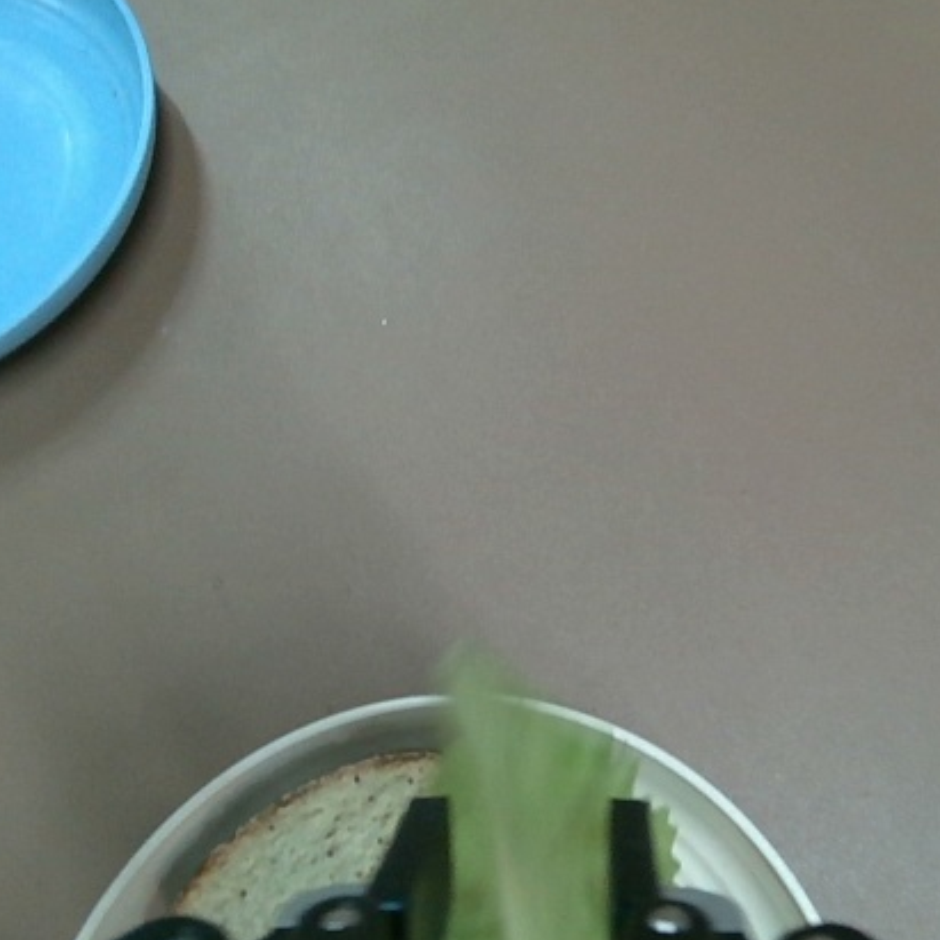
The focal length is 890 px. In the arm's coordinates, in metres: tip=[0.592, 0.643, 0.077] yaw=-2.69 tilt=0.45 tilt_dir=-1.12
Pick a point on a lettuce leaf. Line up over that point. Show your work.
Lettuce leaf: pixel (531, 781)
Spot straight below the gripper: (538, 852)
Gap right in the image: about -0.002 m
Gap up in the image: about 0.016 m
Image right, in the arm's axes = (cos(yaw), sin(yaw)) = (cos(-2.69), sin(-2.69)) = (-0.900, -0.436)
Image up, in the arm's axes = (-sin(yaw), cos(yaw)) = (0.436, -0.900)
Move = gap right * image right + gap up * image up = -0.002 * (-0.900, -0.436) + 0.016 * (0.436, -0.900) = (0.009, -0.014) m
Target = tip + move = (0.592, 0.643) + (0.009, -0.014) = (0.601, 0.629) m
Distance to move = sqrt(0.009^2 + (-0.014)^2) = 0.017 m
Lined up already (within 0.02 m)? 0.017 < 0.02, so yes
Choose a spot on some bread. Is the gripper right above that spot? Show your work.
Bread: pixel (328, 835)
Spot straight below the gripper: (538, 852)
Gap right in the image: about -0.056 m
Gap up in the image: about 0.004 m
Image right, in the arm's axes = (cos(yaw), sin(yaw)) = (cos(-2.69), sin(-2.69)) = (-0.900, -0.436)
Image up, in the arm's axes = (-sin(yaw), cos(yaw)) = (0.436, -0.900)
Move = gap right * image right + gap up * image up = -0.056 * (-0.900, -0.436) + 0.004 * (0.436, -0.900) = (0.052, 0.021) m
Target = tip + move = (0.592, 0.643) + (0.052, 0.021) = (0.644, 0.664) m
Distance to move = sqrt(0.052^2 + 0.021^2) = 0.056 m
Lined up (within 0.02 m)? 0.056 >= 0.02, so no
